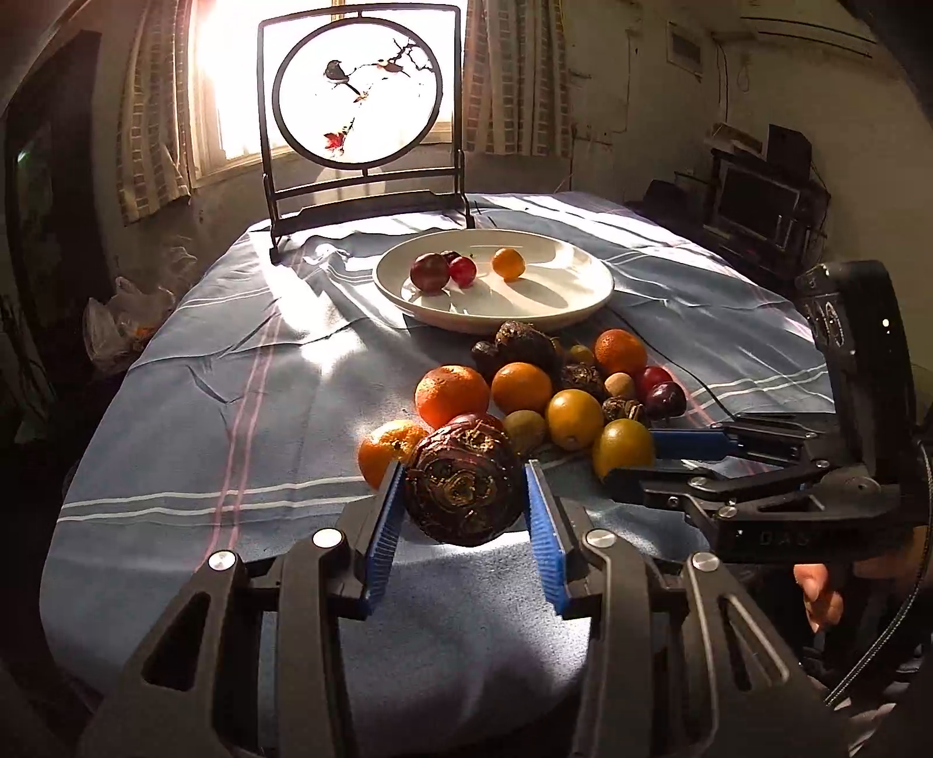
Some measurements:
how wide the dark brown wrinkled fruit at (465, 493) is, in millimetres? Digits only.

38

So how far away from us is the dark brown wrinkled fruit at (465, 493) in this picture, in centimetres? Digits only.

10.7

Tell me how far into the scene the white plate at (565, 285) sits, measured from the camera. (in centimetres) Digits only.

39.3

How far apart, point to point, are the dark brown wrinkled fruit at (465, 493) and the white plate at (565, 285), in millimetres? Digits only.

342

